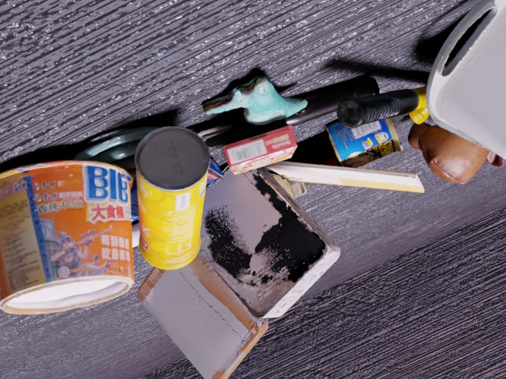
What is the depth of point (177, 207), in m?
0.70
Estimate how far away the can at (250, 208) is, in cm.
100.1
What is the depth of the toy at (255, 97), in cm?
70.4
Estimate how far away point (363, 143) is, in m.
0.92
